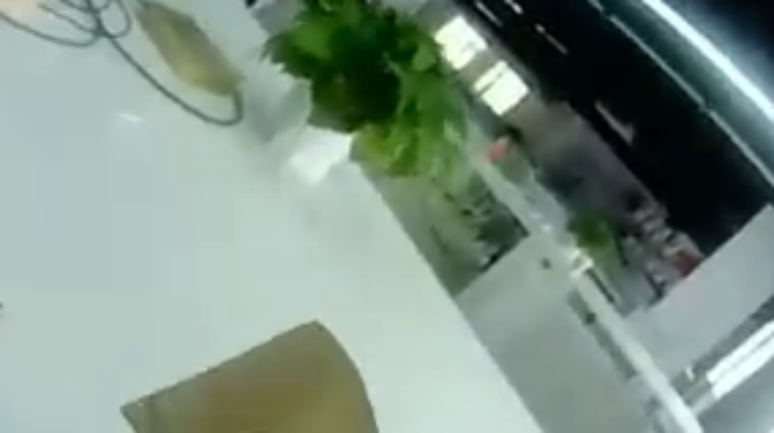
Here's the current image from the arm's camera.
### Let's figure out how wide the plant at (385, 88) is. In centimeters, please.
The plant at (385, 88): about 18.8 centimetres.

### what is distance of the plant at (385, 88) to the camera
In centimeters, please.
I'd estimate 79.9 centimetres.

